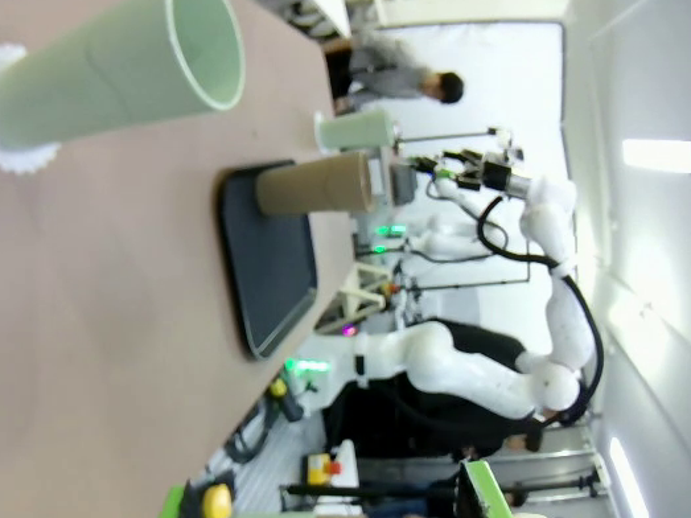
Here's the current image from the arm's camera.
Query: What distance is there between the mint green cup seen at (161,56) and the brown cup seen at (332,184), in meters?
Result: About 0.378 meters.
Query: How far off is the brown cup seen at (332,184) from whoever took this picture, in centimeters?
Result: About 55.7 centimeters.
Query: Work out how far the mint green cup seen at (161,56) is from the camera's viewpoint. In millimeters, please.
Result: About 199 millimeters.
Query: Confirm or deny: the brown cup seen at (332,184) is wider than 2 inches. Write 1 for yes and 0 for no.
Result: 1
